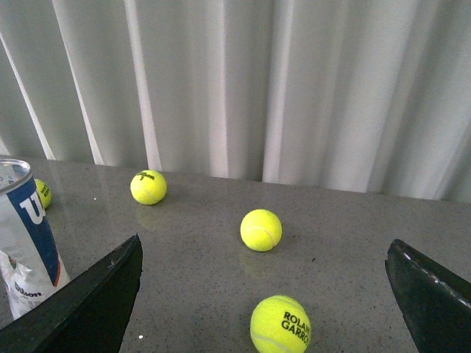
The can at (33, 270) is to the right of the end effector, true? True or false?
false
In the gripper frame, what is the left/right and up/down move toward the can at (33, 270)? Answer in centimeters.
20.6 left / 14.9 down
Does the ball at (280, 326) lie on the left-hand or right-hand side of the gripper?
right
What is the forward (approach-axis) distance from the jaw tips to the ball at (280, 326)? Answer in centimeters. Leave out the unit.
11.6
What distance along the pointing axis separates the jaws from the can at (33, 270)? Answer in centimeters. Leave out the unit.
12.5
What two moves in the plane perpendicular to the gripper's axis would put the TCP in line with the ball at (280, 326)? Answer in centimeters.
4.0 right / 22.4 down
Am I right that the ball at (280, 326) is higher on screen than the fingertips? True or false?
false
